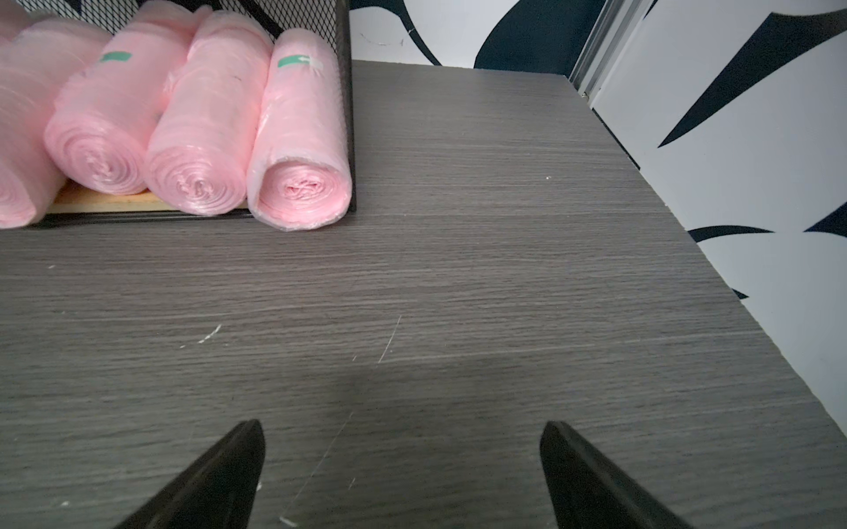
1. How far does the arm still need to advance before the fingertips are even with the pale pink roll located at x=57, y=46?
14.9 cm.
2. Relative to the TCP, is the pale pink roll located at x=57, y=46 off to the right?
No.
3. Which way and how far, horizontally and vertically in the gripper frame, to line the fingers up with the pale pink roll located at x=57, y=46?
21.2 cm to the left, then 11.9 cm up.
